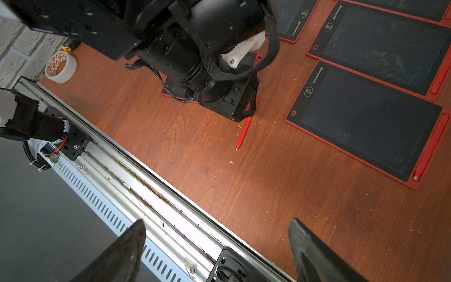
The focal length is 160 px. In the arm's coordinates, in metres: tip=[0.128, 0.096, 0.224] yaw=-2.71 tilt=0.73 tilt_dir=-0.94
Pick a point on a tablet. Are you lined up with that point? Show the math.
Tablet: at (384, 125)
Going straight down, the gripper lands at: (241, 197)
Offset right in the image: about 0.254 m
Offset up in the image: about 0.116 m
Image right, in the arm's axes = (cos(yaw), sin(yaw)) = (cos(-2.71), sin(-2.71)) = (-0.908, -0.418)
Image up, in the arm's axes = (-sin(yaw), cos(yaw)) = (0.418, -0.908)
Move = offset right * image right + offset up * image up = 0.254 * (-0.908, -0.418) + 0.116 * (0.418, -0.908) = (-0.182, -0.212) m
Goal = tip + move = (0.128, 0.096) + (-0.182, -0.212) = (-0.054, -0.116) m
Distance to move = sqrt((-0.182)^2 + (-0.212)^2) = 0.279 m
Lined up (within 0.02 m)? 0.279 >= 0.02, so no
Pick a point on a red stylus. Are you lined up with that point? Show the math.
Red stylus: at (238, 145)
Going straight down, the gripper lands at: (241, 197)
Offset right in the image: about -0.002 m
Offset up in the image: about 0.093 m
Image right, in the arm's axes = (cos(yaw), sin(yaw)) = (cos(-2.71), sin(-2.71)) = (-0.908, -0.418)
Image up, in the arm's axes = (-sin(yaw), cos(yaw)) = (0.418, -0.908)
Move = offset right * image right + offset up * image up = -0.002 * (-0.908, -0.418) + 0.093 * (0.418, -0.908) = (0.041, -0.084) m
Goal = tip + move = (0.128, 0.096) + (0.041, -0.084) = (0.169, 0.012) m
Distance to move = sqrt(0.041^2 + (-0.084)^2) = 0.093 m
Lined up (within 0.02 m)? 0.093 >= 0.02, so no
